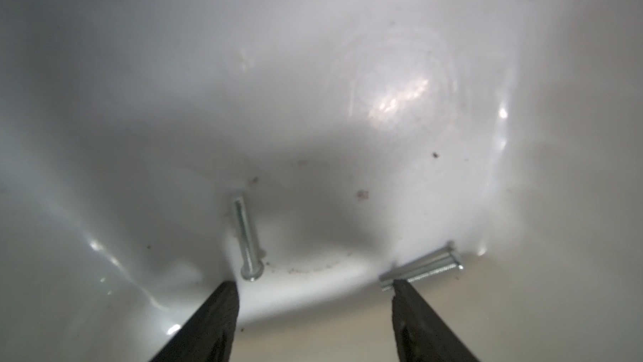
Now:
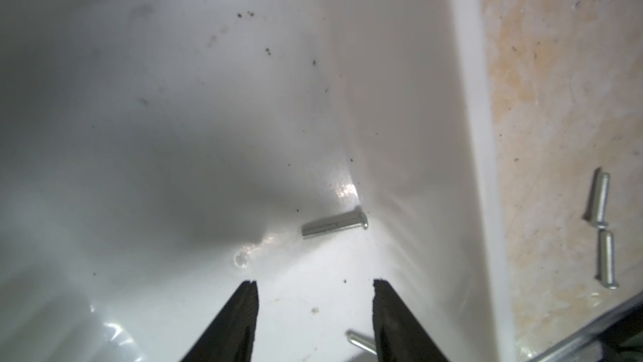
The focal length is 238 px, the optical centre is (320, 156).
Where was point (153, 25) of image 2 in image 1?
out of view
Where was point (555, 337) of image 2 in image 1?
out of view
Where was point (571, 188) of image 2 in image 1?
out of view
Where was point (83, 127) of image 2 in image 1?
out of view
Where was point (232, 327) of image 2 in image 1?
on the gripper
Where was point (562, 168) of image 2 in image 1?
out of view
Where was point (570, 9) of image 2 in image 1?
out of view
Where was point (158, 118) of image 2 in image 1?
out of view
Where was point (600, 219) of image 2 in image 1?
out of view
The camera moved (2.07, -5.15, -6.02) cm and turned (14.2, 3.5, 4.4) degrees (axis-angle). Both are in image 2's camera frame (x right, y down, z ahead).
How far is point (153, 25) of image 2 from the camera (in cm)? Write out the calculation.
In image 1: out of view, so can't triangulate
Estimated depth: about 8.6 cm
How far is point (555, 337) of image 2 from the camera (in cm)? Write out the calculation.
In image 1: out of view, so can't triangulate
Estimated depth: about 17.8 cm
